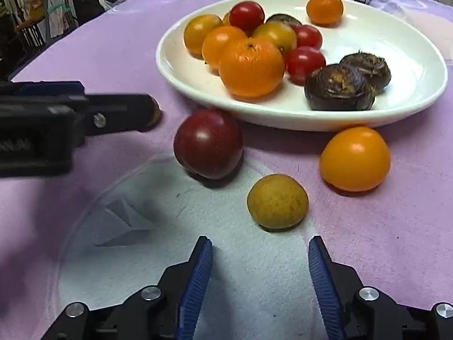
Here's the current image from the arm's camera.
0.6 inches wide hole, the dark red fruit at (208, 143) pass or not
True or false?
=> False.
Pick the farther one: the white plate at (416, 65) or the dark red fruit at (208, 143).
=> white plate
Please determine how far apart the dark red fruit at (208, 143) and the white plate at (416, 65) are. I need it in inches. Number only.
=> 8.1
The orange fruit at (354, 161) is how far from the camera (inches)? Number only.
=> 5.0
